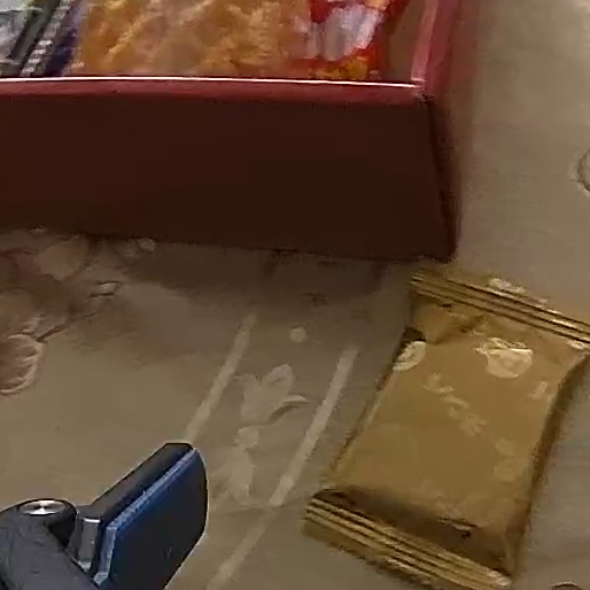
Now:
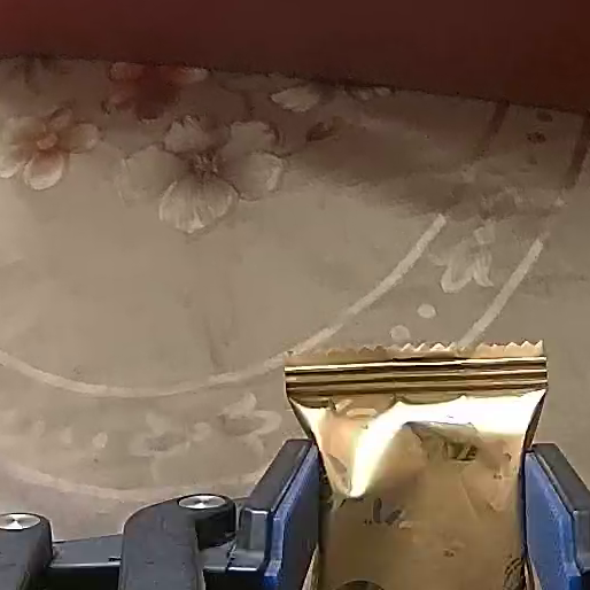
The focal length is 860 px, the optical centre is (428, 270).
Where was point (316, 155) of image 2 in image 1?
[75, 337]
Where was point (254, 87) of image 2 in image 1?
[18, 247]
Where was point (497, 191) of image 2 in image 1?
[266, 375]
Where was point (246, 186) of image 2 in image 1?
[6, 380]
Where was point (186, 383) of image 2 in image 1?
out of view
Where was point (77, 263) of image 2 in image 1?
out of view
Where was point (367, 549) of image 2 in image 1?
out of view
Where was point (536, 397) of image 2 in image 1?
out of view
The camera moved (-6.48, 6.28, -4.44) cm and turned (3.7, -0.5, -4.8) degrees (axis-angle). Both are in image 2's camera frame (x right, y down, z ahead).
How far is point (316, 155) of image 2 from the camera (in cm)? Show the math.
Same point in image 1: (75, 337)
Lens distortion: too large to triangulate
Depth ≈ 27.5 cm
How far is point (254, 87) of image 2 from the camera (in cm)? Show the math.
Same point in image 1: (18, 247)
Lens distortion: too large to triangulate
Depth ≈ 29.4 cm
